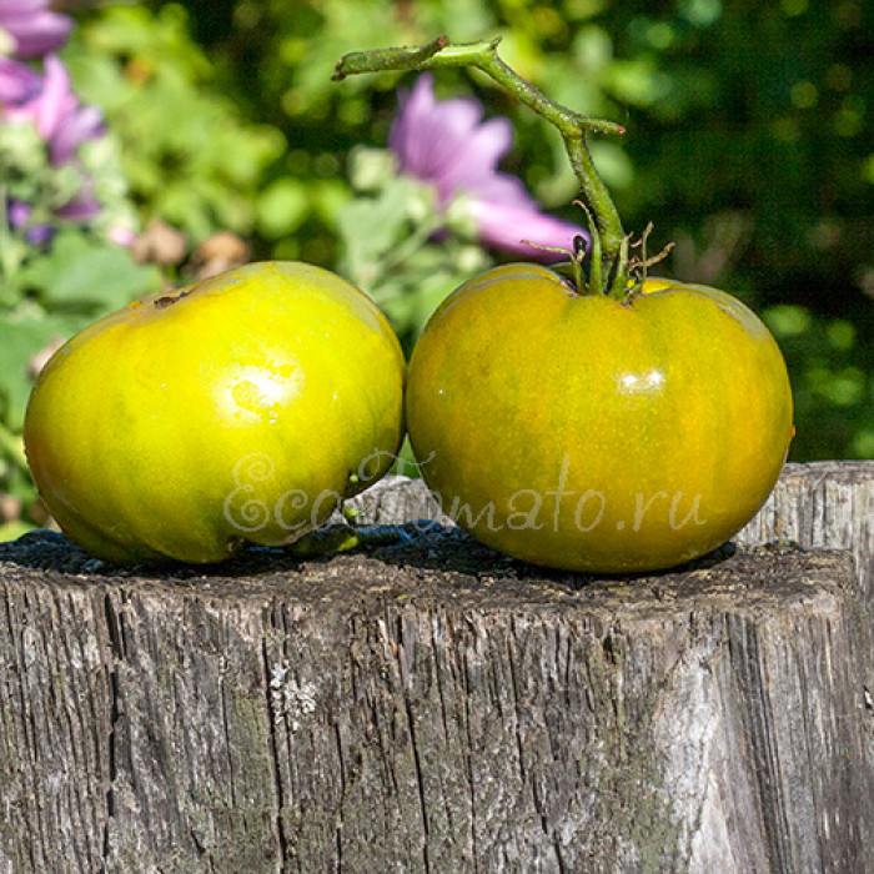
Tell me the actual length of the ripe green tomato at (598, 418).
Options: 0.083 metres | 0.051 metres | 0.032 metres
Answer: 0.083 metres
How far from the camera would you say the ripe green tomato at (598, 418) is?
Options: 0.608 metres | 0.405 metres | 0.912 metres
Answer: 0.405 metres
